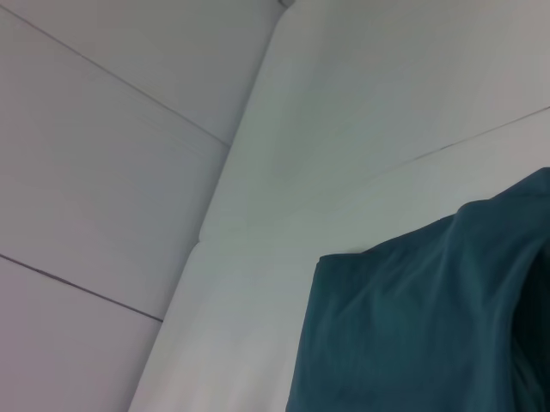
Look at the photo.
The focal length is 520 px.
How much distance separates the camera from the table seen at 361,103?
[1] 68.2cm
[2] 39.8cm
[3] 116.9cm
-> [1] 68.2cm
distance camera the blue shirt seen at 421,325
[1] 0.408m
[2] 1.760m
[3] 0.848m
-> [1] 0.408m
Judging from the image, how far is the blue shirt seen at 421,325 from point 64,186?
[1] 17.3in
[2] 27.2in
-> [2] 27.2in
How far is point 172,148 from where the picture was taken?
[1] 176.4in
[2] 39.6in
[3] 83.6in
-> [2] 39.6in
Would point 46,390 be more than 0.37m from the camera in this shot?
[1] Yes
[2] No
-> [1] Yes
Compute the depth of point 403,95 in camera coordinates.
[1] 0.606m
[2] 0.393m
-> [1] 0.606m
